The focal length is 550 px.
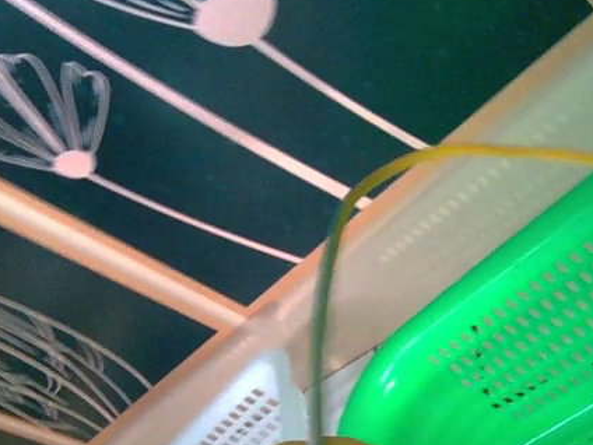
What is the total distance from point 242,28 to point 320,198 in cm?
11.8

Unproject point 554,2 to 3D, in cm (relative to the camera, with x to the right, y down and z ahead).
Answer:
(12.4, -10.6, 27.0)

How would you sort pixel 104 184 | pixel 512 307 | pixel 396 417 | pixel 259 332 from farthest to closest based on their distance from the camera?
1. pixel 259 332
2. pixel 104 184
3. pixel 396 417
4. pixel 512 307

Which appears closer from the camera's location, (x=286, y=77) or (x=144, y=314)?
(x=286, y=77)

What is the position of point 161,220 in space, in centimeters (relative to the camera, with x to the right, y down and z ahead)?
(-9.4, -0.1, 38.8)

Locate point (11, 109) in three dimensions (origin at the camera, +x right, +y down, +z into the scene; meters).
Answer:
(-0.170, -0.067, 0.337)

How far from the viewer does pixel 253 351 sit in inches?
18.40

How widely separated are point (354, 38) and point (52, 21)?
158 mm

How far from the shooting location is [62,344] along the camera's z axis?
0.504 metres

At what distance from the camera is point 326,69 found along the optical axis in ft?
0.995

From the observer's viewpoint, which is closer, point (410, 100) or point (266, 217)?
point (410, 100)

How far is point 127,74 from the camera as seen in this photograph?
0.315 meters

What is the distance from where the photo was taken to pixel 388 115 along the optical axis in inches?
12.55

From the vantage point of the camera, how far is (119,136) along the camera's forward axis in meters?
0.343

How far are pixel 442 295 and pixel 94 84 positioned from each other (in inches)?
8.85

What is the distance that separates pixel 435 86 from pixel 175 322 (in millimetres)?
288

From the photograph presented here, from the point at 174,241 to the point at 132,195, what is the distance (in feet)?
0.154

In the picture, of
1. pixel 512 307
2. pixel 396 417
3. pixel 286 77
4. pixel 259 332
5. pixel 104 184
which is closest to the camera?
pixel 512 307

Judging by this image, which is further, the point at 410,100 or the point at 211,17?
the point at 410,100

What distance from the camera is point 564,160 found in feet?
1.044

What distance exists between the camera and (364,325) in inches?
17.38

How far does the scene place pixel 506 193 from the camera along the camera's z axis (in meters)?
0.343

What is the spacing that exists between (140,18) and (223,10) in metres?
0.044
